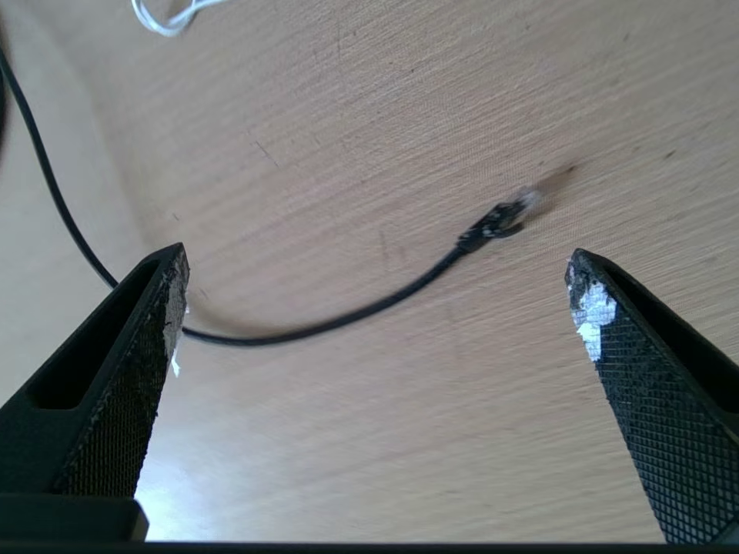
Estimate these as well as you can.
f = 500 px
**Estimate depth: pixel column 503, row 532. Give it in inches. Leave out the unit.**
9.4

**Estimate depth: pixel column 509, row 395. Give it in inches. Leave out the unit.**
9.4

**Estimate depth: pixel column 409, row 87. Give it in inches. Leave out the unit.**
9.9

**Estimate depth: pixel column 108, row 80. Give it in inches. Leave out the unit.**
12.0

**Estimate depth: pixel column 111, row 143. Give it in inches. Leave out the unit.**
12.0

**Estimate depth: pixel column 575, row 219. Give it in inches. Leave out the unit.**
9.1

